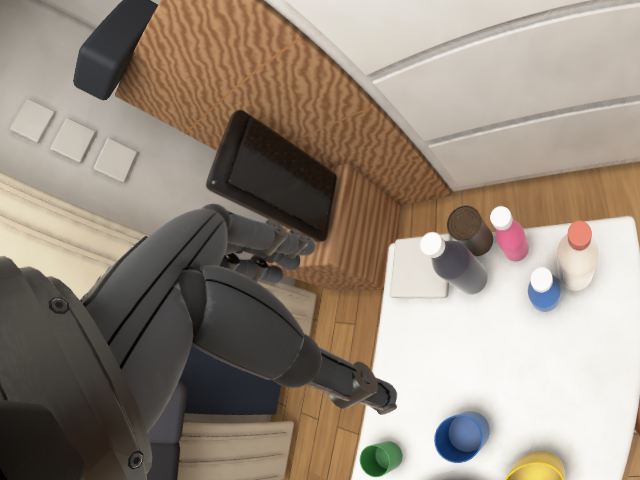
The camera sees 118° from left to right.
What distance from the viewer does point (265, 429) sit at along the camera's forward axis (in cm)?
140.6

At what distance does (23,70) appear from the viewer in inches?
33.57

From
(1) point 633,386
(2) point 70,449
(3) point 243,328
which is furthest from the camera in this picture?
(1) point 633,386

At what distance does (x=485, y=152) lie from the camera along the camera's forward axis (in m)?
1.075

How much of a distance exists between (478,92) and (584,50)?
1.232 feet

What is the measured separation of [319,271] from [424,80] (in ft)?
2.874

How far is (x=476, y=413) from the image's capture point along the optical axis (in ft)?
1.472

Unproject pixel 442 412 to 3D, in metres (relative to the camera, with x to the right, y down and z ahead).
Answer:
(0.238, 0.334, 0.507)

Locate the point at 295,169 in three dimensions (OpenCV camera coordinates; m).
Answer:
(-0.090, -0.259, 1.123)

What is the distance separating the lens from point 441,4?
22.20 inches

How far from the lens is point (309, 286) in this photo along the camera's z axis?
6.342 feet

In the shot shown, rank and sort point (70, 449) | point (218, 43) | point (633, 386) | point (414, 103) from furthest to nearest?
point (414, 103) → point (218, 43) → point (633, 386) → point (70, 449)

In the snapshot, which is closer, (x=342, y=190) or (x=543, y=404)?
(x=543, y=404)

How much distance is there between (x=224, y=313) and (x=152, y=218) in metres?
1.552

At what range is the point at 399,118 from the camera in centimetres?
103.4

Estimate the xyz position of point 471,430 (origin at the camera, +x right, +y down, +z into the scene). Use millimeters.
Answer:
(278, 349, 449)

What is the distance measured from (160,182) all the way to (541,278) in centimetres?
159.9

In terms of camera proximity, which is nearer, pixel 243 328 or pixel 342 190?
pixel 243 328

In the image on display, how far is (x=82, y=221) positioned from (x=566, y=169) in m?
1.955

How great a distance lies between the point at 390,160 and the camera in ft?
4.159

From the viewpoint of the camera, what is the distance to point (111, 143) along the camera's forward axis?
1.227m

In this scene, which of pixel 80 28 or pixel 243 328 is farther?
pixel 80 28

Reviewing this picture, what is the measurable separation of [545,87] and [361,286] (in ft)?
3.908
